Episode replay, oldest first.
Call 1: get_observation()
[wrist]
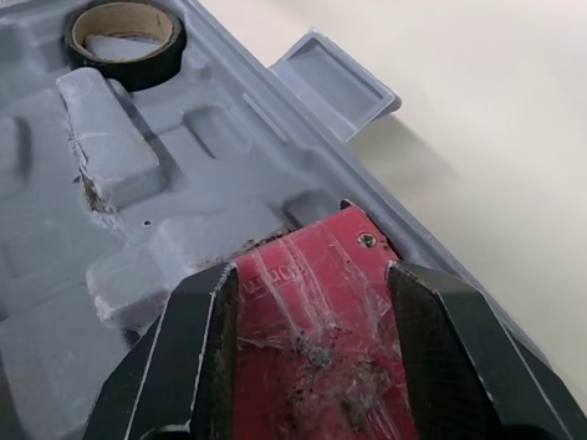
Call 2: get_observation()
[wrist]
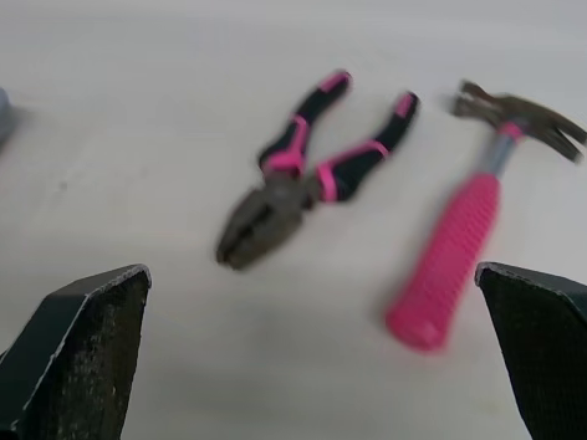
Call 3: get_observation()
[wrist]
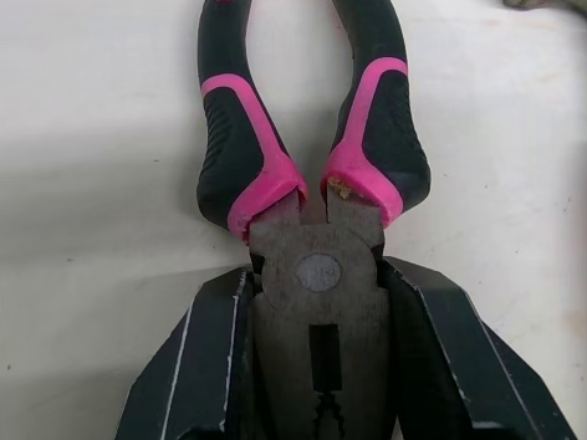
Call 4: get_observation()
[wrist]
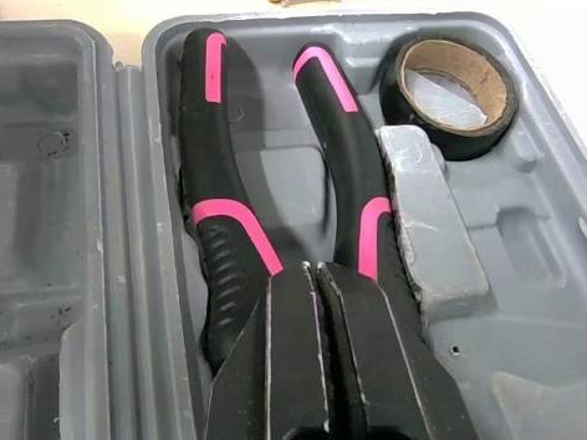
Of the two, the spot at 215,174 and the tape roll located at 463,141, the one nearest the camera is the spot at 215,174.
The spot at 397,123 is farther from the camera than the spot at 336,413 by 8.3 cm.
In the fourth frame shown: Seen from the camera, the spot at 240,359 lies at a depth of 7.2 cm.
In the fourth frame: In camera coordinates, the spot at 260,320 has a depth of 7.8 cm.
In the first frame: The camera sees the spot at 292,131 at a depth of 14.2 cm.
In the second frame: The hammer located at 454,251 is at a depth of 20.2 cm.
